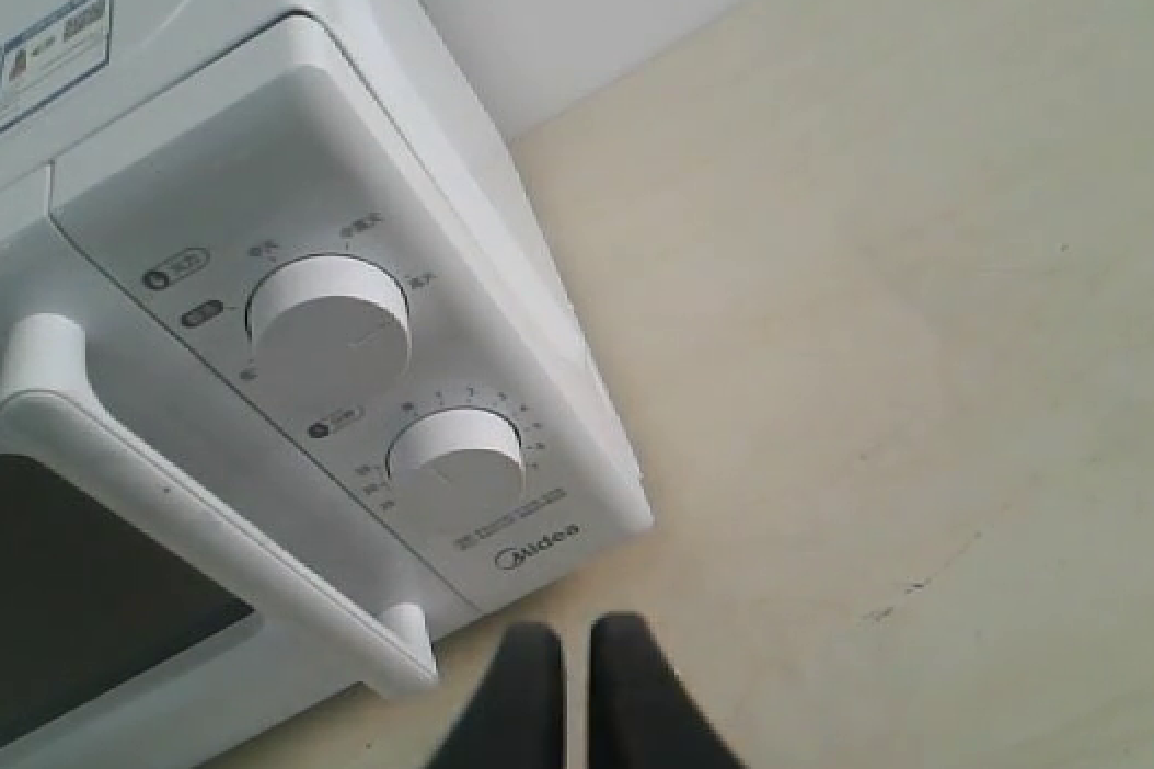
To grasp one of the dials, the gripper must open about 4.3 centimetres.
